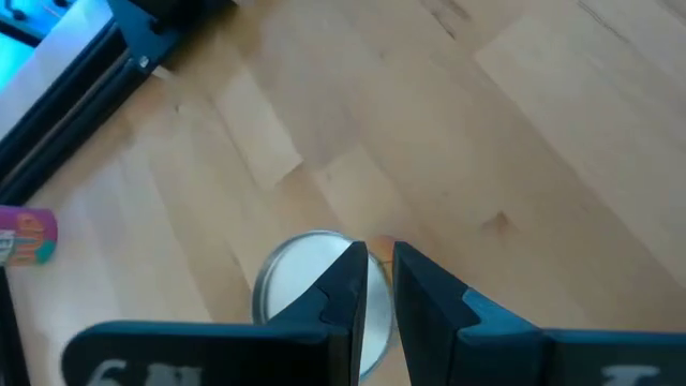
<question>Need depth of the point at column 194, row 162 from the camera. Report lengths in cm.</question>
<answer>That's 32 cm.</answer>
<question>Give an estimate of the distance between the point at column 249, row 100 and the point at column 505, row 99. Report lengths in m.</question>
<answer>Just about 0.21 m.</answer>
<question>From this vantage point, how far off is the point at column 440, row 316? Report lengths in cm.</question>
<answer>7 cm or so.</answer>
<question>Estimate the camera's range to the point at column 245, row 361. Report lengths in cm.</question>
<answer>The point at column 245, row 361 sits about 4 cm away.</answer>
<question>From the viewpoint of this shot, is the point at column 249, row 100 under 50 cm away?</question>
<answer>Yes</answer>
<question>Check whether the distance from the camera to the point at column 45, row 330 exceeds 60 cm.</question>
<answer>No</answer>
